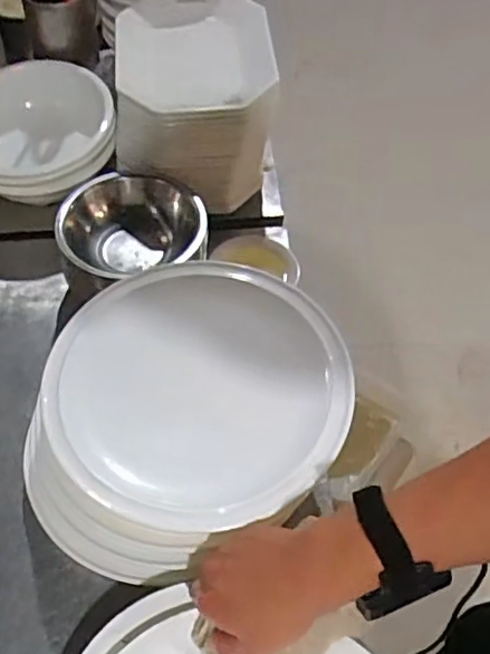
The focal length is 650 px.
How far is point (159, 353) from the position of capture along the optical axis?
26.50 inches

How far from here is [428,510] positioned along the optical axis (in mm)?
449

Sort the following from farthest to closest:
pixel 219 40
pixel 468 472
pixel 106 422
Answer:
pixel 219 40
pixel 106 422
pixel 468 472

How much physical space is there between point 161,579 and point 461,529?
0.294 metres

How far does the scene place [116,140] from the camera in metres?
0.935

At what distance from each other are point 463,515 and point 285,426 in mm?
212

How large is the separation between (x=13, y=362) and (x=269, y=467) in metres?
0.406

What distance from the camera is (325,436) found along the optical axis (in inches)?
23.76

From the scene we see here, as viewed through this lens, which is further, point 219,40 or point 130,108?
point 219,40

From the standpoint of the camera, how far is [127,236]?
844mm

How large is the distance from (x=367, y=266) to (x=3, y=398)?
1.683m

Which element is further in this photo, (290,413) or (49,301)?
(49,301)

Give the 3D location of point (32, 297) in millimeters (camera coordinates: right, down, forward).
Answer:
(-288, -40, 871)

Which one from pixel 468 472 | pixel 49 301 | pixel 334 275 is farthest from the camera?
pixel 334 275

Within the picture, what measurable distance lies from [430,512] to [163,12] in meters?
0.839

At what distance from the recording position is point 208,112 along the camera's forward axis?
32.74 inches

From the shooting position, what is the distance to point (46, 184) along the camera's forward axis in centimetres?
89.8

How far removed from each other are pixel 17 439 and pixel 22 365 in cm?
10.3

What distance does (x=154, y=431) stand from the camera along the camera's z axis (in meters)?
0.618

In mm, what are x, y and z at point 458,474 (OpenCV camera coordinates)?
(141, 101, 451)

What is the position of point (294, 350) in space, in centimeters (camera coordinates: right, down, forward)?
(4.8, 2.7, 67.7)

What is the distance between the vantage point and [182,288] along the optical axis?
716 millimetres

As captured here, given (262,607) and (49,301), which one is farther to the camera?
(49,301)
